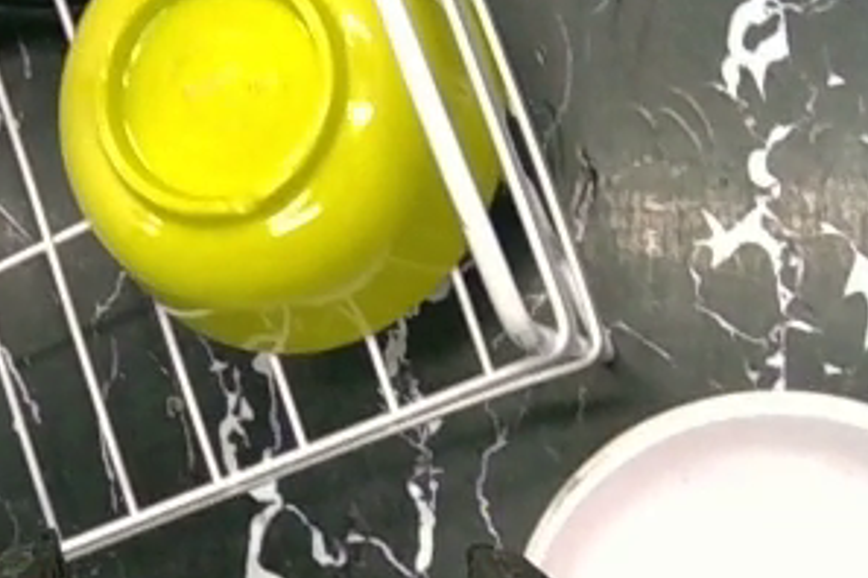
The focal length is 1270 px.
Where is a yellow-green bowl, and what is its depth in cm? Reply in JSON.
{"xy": [252, 176], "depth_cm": 28.2}
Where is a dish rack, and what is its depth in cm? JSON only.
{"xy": [229, 395], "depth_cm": 38.5}
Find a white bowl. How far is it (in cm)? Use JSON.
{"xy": [778, 535], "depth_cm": 28.8}
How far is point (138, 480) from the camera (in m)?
0.396
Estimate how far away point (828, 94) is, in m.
0.328
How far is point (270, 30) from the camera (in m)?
0.281
